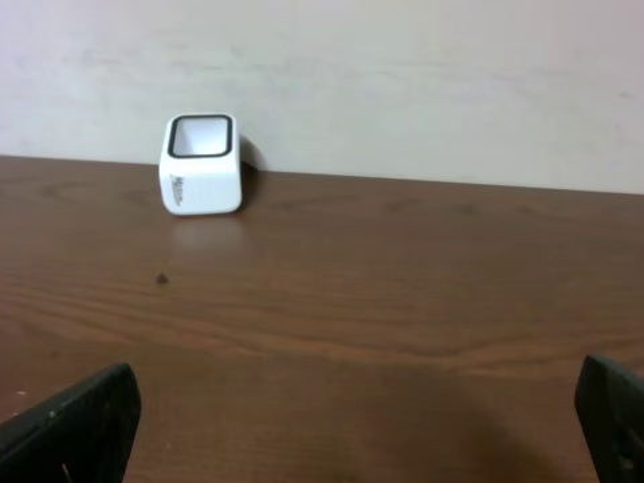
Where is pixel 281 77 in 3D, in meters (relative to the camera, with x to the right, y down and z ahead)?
(-0.051, -0.208, 0.553)

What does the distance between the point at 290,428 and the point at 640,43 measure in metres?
0.54

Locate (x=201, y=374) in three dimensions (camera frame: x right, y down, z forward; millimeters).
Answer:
(-85, 95, 315)

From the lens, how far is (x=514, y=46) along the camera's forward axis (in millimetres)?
483

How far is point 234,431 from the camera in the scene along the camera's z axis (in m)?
0.28

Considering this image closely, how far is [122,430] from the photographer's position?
88mm

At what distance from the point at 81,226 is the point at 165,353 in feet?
0.80

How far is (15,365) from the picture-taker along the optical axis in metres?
0.33

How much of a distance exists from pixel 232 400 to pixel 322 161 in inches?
14.94

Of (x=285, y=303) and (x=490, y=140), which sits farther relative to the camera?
(x=490, y=140)

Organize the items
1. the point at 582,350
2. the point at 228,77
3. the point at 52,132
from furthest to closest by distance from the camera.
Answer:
1. the point at 52,132
2. the point at 228,77
3. the point at 582,350

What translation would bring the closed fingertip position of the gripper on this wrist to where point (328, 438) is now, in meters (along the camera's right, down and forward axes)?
(-0.002, 0.088, 0.176)

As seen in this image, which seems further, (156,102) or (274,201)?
(156,102)

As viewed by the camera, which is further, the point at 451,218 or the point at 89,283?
the point at 451,218

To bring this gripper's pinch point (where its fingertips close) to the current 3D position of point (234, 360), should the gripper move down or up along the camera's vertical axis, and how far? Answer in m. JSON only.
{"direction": "down", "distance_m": 0.053}

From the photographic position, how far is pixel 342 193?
562 millimetres

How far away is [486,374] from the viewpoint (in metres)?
0.31

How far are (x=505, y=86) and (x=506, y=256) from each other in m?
0.22

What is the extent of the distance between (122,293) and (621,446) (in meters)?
0.39

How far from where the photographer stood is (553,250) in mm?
446

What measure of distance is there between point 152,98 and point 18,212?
0.21m

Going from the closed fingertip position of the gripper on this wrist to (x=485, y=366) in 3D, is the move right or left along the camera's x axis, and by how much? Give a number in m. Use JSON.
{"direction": "right", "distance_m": 0.115}

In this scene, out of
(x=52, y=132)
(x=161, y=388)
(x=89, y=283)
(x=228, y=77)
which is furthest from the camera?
(x=52, y=132)

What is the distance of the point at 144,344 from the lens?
0.34 m

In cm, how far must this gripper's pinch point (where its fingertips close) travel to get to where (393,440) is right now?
19.8

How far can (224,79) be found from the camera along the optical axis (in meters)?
0.57

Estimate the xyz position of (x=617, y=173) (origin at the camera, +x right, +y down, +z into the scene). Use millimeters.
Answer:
(383, -88, 534)
